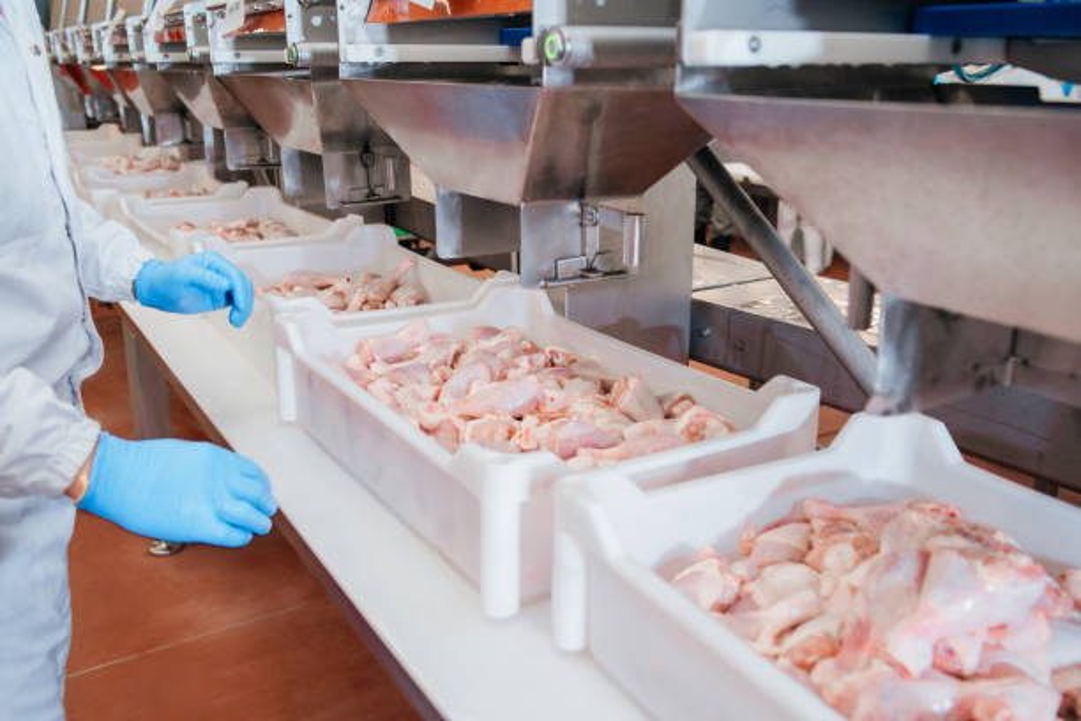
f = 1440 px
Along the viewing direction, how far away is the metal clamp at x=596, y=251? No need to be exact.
1.7 metres.
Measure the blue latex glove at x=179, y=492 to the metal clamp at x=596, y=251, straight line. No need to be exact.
0.5 metres.
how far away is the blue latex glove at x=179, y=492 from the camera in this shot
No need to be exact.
1.5 metres.
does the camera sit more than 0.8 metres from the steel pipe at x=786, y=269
Yes.
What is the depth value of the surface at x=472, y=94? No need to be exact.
1.6 metres.
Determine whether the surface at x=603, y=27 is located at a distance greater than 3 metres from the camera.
No.
